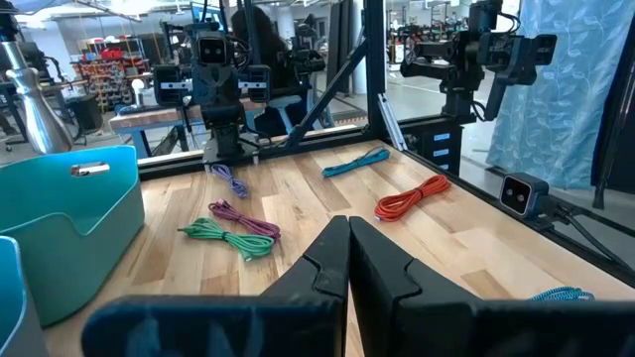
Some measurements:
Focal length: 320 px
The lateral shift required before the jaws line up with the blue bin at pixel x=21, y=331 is 23 centimetres left.
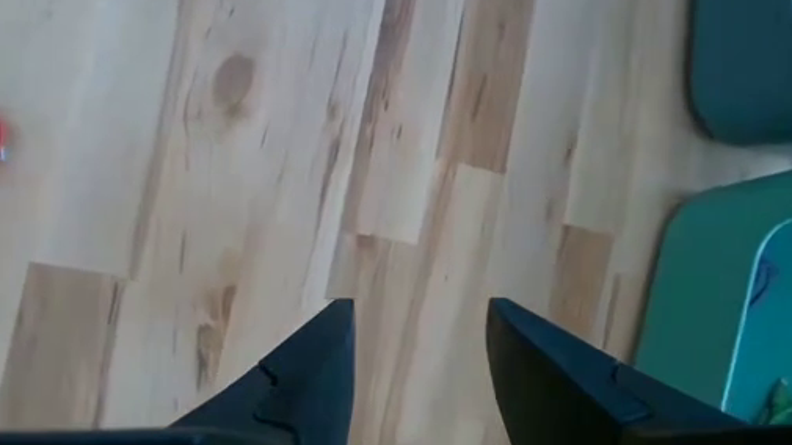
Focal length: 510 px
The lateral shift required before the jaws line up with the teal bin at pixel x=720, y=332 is 16 centimetres right.
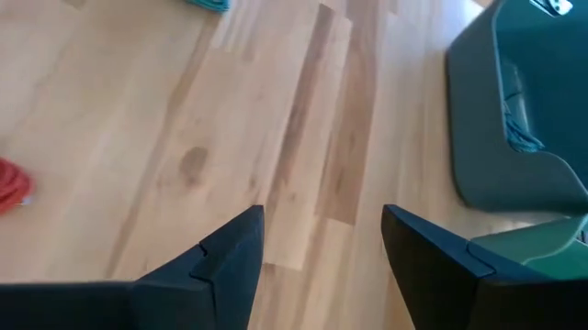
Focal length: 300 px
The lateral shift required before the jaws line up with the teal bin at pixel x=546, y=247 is 18 centimetres right.
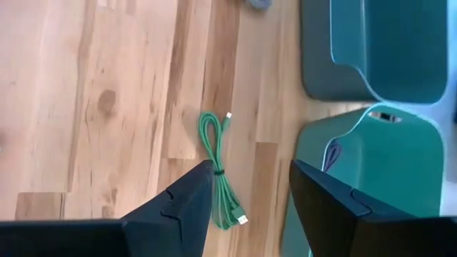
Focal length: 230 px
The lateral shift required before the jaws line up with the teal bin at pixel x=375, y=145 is 24 centimetres right.
